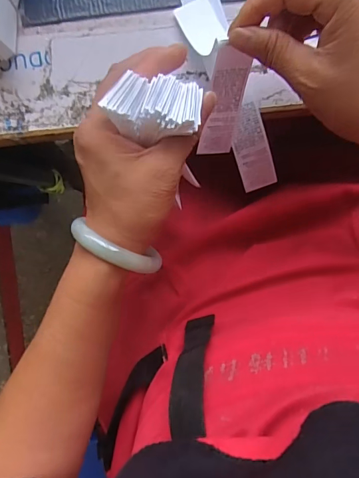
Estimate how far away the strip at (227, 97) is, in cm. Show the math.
Opposite edges: (226, 40), (206, 154)
True span ~ 9.0 cm
Span in pixels = sqrt((226 - 206)**2 + (154 - 40)**2) = 116 px
Focal length ~ 380 px
Distance from the camera = focal length * true span / span in pixels = 380 * 9.0 / 116 = 29.5 cm
